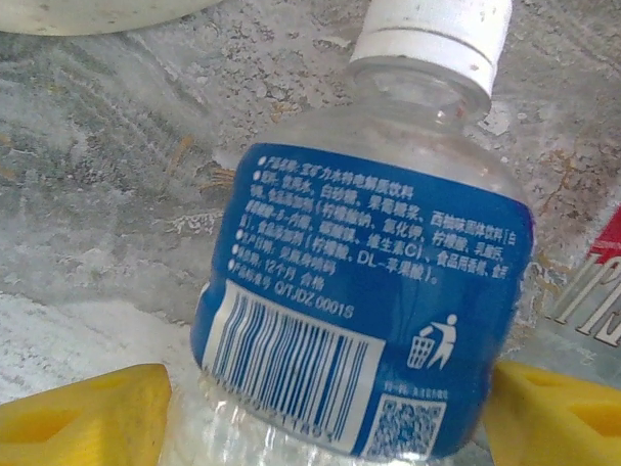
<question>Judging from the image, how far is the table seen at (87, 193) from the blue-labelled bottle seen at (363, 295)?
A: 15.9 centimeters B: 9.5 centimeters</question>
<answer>B</answer>
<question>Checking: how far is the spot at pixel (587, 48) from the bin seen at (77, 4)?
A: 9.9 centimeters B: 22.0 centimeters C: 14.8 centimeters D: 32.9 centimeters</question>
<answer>C</answer>
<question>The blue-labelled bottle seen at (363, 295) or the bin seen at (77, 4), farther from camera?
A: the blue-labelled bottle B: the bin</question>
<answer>B</answer>
